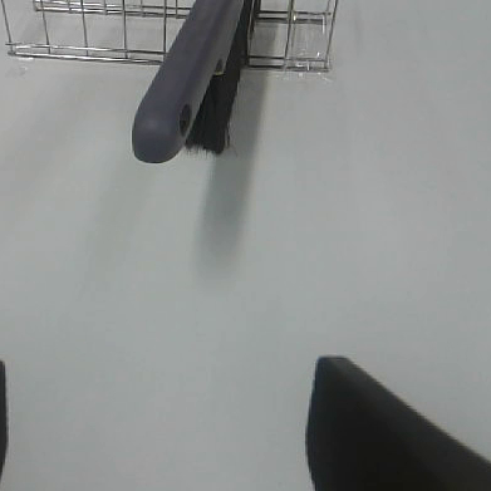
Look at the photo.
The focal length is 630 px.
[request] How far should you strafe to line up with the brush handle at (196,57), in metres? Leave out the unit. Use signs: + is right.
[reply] 0.029
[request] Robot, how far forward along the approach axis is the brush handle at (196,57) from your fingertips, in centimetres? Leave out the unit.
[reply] 27.7
